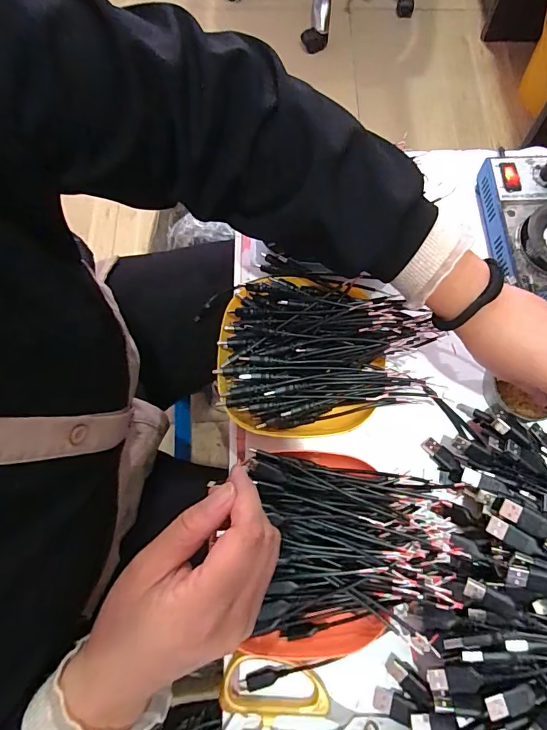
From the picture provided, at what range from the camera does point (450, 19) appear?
111.8cm

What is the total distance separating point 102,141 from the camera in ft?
0.779

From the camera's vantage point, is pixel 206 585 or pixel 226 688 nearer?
pixel 206 585

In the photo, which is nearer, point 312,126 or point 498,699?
point 312,126

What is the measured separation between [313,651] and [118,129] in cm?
35.9

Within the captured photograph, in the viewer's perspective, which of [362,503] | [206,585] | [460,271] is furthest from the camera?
[362,503]

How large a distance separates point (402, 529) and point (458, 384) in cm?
14.4

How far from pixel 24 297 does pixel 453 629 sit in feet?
1.104

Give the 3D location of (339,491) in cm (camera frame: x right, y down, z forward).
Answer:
(5.7, 9.0, 33.1)

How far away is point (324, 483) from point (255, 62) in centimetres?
28.7

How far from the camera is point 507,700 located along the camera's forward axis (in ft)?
0.945

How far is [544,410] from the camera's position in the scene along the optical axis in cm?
34.6

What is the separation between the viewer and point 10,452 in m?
0.256

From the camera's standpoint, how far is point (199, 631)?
230mm

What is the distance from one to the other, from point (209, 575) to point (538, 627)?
21.4 cm

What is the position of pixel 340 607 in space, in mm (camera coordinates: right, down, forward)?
(56, 170, 328)

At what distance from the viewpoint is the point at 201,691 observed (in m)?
0.513

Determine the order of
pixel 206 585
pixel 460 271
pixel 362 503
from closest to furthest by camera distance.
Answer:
1. pixel 206 585
2. pixel 460 271
3. pixel 362 503

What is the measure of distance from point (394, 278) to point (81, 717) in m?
0.304

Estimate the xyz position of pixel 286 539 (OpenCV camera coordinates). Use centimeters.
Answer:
(1.7, 11.9, 32.3)

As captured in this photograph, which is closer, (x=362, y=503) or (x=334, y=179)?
(x=334, y=179)

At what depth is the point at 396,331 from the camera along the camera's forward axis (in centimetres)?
34.4

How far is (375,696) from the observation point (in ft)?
1.113
